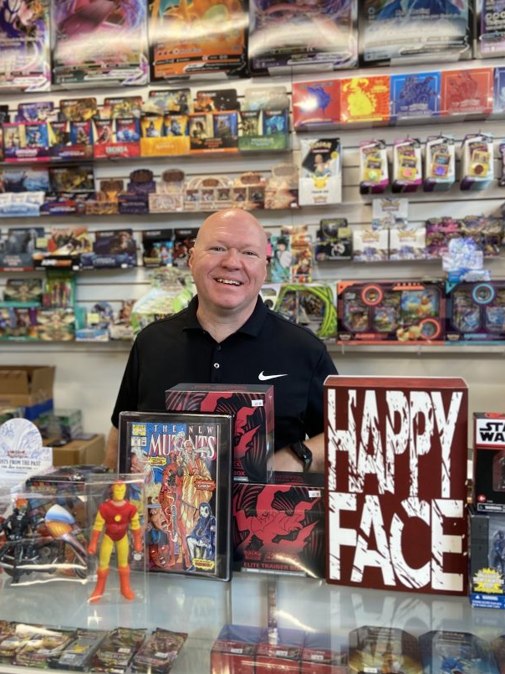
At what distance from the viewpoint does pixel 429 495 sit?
1092 mm

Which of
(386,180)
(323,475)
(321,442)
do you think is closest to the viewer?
(323,475)

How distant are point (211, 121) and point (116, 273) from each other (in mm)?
1063

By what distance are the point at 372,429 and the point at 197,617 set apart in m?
0.47

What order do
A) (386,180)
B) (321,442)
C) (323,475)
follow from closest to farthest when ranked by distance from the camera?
(323,475), (321,442), (386,180)

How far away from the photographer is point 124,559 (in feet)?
3.81

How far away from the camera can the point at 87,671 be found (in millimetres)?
985

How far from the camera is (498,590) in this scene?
105cm

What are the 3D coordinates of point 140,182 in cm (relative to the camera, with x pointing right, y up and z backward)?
(-67, 93, -369)

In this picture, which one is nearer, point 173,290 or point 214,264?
point 214,264

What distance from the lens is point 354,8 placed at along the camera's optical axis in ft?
11.3

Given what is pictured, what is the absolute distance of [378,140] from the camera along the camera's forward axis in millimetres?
3413

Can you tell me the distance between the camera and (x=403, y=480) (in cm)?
110

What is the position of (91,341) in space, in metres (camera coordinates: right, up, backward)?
(-1.00, -0.03, -3.76)

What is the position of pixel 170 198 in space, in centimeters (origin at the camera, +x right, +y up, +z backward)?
(-48, 81, -358)

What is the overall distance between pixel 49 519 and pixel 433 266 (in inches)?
109

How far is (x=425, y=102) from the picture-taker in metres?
3.29

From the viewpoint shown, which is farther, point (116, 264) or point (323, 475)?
point (116, 264)

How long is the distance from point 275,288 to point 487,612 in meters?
2.44

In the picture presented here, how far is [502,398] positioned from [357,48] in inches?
83.0

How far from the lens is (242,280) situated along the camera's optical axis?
1971 mm

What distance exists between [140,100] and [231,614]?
3.28m

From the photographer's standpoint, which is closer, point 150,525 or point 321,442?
point 150,525
